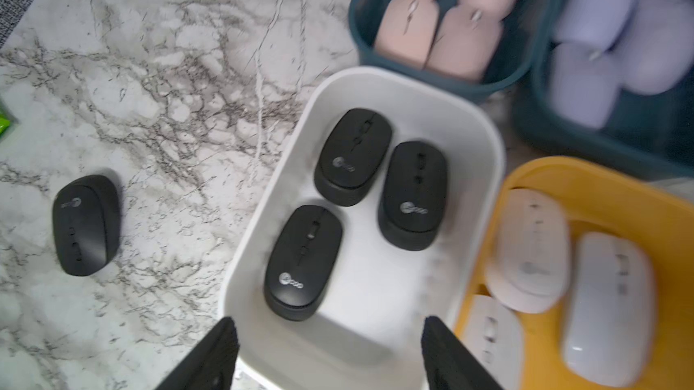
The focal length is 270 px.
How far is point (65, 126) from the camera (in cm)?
34.1
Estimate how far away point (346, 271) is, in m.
0.266
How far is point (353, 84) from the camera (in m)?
0.252
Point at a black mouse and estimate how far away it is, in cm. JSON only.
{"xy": [302, 258], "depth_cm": 24.1}
